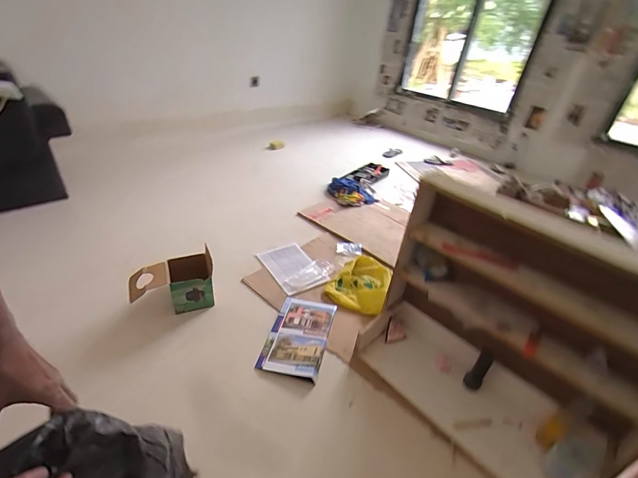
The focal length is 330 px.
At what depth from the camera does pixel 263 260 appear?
1471 mm

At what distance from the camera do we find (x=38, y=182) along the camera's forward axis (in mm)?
1625

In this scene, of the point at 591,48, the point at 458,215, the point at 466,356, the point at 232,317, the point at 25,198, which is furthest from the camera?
the point at 591,48

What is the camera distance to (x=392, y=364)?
1060 mm

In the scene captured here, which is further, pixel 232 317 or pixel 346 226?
pixel 346 226

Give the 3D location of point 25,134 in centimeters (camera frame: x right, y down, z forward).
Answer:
(-137.0, -49.1, 152.1)

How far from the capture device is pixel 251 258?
58.25 inches

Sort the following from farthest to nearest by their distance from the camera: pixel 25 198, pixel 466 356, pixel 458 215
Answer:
pixel 25 198
pixel 466 356
pixel 458 215

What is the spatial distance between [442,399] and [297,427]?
436 mm

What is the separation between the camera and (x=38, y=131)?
5.052 ft

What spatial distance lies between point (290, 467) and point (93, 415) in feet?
2.170

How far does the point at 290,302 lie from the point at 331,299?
0.162m

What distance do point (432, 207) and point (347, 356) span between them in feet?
1.813

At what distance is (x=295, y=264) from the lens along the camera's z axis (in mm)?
1458

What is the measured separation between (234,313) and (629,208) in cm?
252.1

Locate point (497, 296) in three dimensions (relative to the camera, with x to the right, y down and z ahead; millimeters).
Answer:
(493, 159, 897)

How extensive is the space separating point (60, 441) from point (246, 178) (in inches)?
78.74

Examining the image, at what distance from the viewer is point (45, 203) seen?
5.548 feet

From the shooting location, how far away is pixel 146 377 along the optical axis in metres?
0.943

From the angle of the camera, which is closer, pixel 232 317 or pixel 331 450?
pixel 331 450

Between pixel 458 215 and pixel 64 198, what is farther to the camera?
pixel 64 198

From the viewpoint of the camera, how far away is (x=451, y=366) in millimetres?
1049

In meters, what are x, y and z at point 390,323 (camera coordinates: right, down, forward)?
(0.250, 0.295, 1.136)
